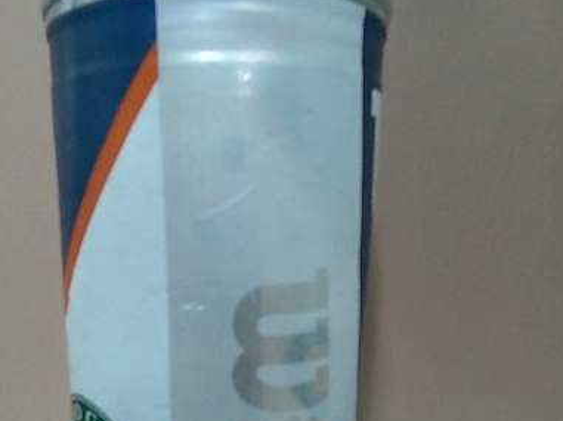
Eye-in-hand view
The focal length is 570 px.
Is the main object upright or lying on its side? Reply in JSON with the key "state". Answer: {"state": "upright"}
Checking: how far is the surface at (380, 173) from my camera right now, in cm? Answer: 26.2 cm
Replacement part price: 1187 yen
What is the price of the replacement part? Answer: 1187 yen
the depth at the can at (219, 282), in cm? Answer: 9.9 cm
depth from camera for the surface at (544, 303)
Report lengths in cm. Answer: 25.5 cm
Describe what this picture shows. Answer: A cylindrical container with a blue, orange and white label and a see-through strip stands in front of a plain brownish background.
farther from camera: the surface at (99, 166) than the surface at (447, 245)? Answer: no
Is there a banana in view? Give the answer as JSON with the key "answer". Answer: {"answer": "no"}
